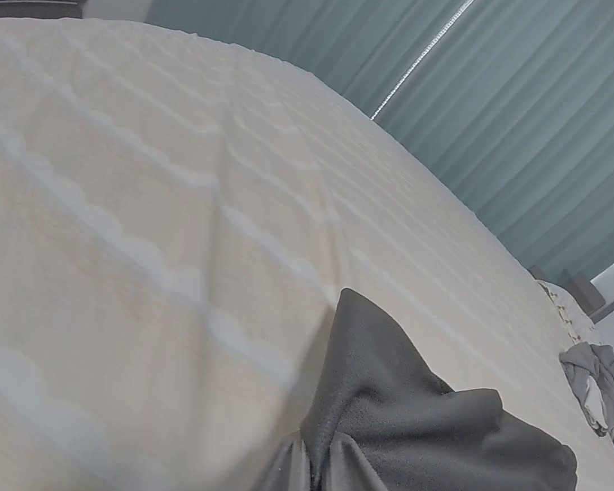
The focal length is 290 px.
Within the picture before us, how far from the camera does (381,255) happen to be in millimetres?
288

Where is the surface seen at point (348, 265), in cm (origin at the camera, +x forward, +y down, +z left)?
(22.7, 1.5, -3.2)

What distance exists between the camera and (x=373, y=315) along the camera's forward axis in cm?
16.4

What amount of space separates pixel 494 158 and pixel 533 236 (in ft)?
1.784

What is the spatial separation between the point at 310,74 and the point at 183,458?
4.352 feet

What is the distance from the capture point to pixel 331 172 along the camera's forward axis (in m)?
0.371

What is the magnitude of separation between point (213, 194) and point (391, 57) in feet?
5.197

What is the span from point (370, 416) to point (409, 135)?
5.348 feet

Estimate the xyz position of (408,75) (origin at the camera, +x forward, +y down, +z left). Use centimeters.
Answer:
(138.0, -89.2, -51.4)

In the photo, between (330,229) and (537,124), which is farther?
(537,124)

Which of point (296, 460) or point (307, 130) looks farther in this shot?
point (307, 130)

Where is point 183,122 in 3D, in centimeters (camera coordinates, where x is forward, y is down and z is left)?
(24.5, -11.1, 10.9)

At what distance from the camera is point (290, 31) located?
1.454 meters

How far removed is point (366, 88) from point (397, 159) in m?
0.900

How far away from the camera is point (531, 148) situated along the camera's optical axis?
130.6 centimetres

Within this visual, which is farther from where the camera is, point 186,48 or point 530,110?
point 530,110

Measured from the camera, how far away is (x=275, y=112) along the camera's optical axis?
16.49 inches

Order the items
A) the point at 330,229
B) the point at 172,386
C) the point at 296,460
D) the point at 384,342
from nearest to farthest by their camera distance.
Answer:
1. the point at 296,460
2. the point at 172,386
3. the point at 384,342
4. the point at 330,229

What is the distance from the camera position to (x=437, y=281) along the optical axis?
13.18 inches

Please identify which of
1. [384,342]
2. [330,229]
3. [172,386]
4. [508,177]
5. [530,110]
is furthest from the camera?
[508,177]

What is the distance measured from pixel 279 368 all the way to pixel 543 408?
0.415m

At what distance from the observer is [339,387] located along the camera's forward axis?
0.115 meters

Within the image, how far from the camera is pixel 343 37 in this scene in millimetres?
1394
